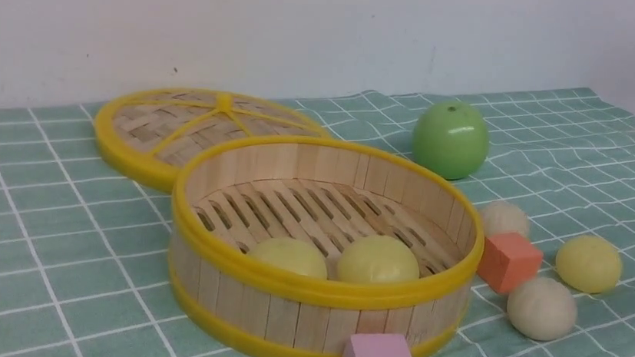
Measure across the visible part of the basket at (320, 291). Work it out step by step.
True size ≈ 19.1 cm
Edges: (174, 226), (470, 285)
Size in pixels = √((470 - 174)² + (285 - 226)²) = 302 px
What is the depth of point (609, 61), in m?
1.15
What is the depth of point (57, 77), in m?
0.64
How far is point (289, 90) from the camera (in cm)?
80.2
